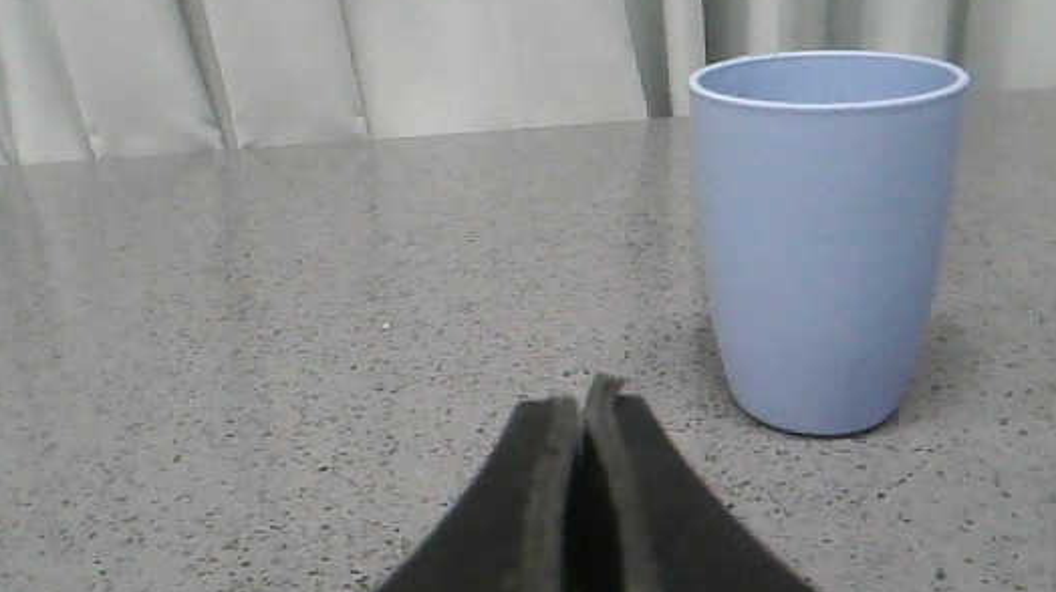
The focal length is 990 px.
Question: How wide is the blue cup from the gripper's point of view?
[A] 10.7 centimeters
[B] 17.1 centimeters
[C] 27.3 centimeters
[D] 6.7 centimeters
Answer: [D]

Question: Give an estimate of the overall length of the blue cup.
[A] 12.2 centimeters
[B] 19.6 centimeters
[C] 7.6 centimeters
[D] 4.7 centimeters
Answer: [A]

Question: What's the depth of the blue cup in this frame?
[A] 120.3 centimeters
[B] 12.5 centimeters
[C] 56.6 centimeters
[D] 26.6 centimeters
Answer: [D]

